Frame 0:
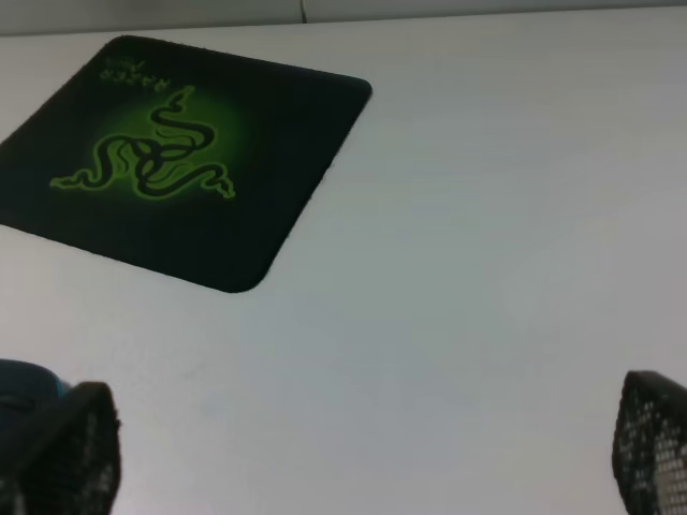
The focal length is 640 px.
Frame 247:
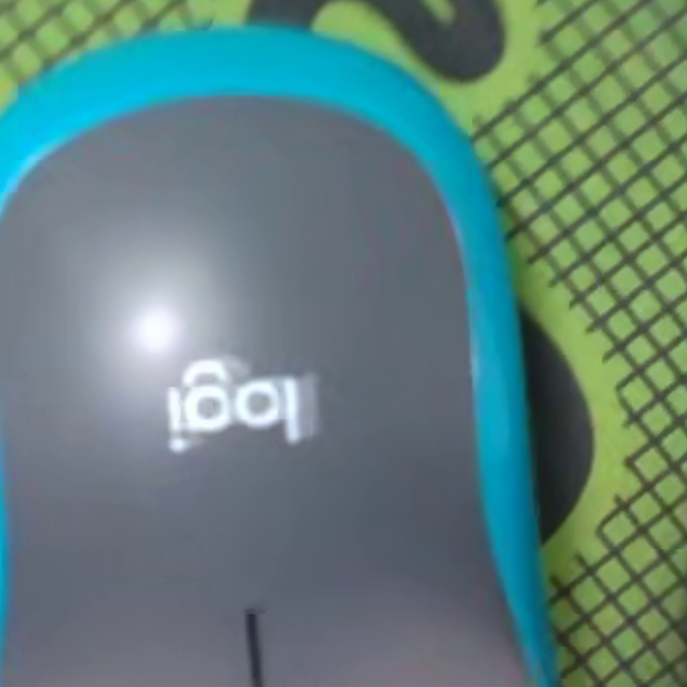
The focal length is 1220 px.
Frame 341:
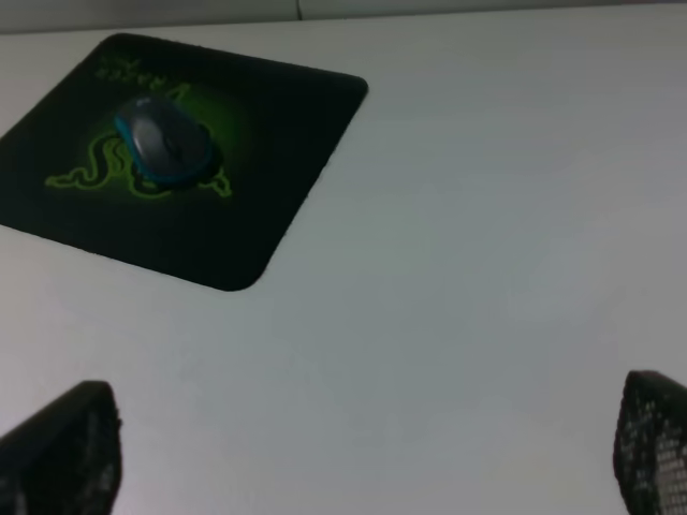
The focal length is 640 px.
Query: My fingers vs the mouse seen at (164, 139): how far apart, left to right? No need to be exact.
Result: Left 14 cm
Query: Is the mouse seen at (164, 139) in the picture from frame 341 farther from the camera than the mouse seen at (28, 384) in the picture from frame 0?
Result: Yep
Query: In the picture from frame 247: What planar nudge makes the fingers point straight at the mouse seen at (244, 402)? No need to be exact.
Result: Left 0 cm; up 2 cm
